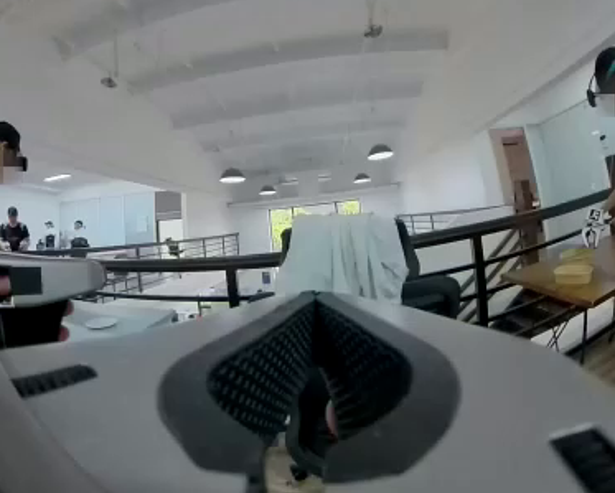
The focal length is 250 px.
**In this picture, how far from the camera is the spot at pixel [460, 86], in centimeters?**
Looks like 307.1 centimeters.

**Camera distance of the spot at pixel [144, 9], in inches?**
It's 66.1 inches away.

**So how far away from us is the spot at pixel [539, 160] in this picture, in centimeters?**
About 340.4 centimeters from the camera.

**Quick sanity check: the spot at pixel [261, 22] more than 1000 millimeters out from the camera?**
Yep

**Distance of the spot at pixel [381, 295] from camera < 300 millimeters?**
Nope

